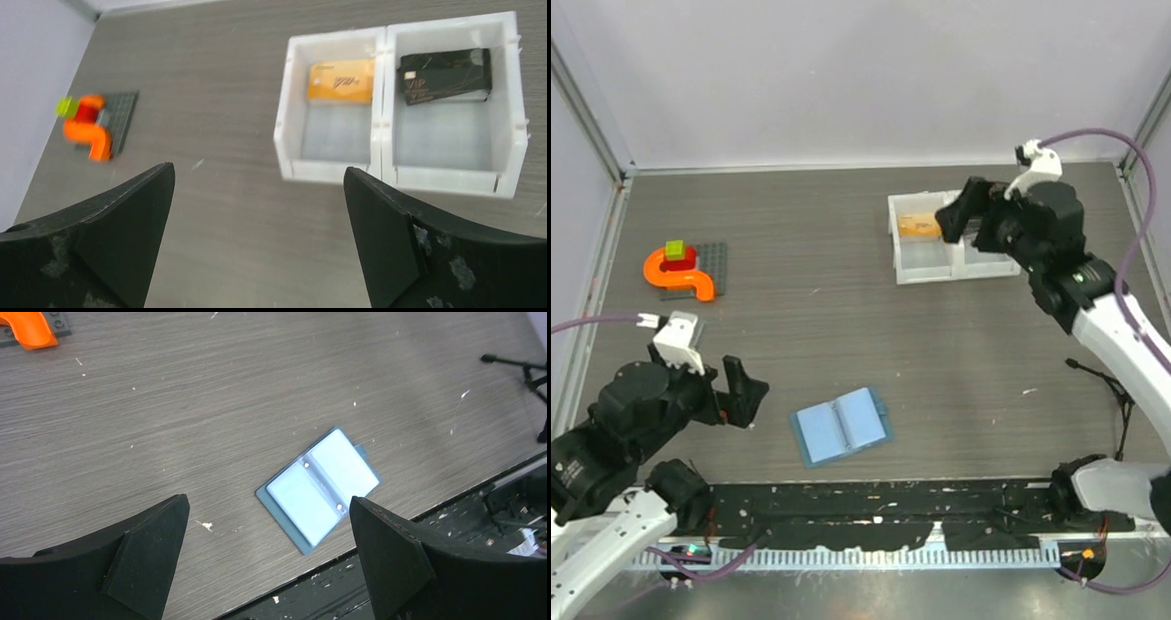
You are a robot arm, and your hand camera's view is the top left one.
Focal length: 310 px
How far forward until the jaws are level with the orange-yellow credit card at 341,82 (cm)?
The approach-axis offset between the TCP and the orange-yellow credit card at 341,82 is 23.7 cm.
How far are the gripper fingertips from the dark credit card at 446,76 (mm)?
Right now, the dark credit card at 446,76 is 317 mm from the gripper tips.
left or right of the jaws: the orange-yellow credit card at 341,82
The lateral correction needed for the orange-yellow credit card at 341,82 is to the right.
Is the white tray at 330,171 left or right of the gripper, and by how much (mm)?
Seen from the wrist camera, the white tray at 330,171 is offset from the fingertips by 83 mm right.
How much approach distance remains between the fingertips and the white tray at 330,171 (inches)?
The axial distance from the jaws to the white tray at 330,171 is 4.8 in.
